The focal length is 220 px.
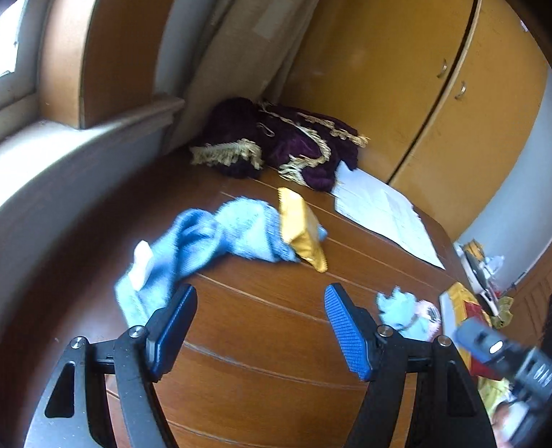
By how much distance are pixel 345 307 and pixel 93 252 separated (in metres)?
0.207

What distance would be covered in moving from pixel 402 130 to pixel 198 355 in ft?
2.162

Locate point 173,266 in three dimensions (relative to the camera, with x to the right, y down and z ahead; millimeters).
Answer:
(-80, 33, 160)

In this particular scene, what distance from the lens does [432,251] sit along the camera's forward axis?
1.402 ft

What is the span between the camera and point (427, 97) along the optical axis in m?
0.428

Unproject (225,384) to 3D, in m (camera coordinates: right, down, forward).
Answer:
(-0.034, 0.116, 0.128)

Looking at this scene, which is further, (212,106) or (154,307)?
(212,106)

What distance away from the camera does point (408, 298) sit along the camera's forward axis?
0.721ft

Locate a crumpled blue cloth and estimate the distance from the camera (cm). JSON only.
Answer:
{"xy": [206, 240], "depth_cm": 19.3}

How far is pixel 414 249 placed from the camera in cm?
38.8

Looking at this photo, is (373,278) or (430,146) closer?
(373,278)

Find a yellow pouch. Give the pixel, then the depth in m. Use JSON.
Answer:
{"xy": [302, 229], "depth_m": 0.206}

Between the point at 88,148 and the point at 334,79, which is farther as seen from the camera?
the point at 334,79

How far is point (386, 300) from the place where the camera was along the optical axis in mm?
237

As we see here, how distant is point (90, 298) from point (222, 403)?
13.0cm

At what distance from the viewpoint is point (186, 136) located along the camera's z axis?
30.0cm

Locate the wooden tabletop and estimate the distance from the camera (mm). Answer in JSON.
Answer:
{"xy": [257, 352], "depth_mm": 156}

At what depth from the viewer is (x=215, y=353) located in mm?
143

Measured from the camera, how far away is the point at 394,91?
45.2 cm

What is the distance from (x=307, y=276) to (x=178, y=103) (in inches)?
10.24
